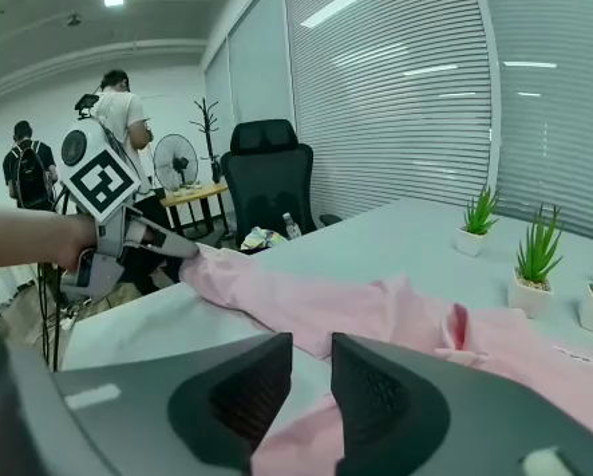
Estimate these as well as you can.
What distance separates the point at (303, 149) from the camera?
42.5 in

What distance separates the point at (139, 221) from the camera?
8.4 in

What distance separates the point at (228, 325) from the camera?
9.5 in

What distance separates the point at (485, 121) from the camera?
17.6 in

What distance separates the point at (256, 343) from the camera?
3.5 in

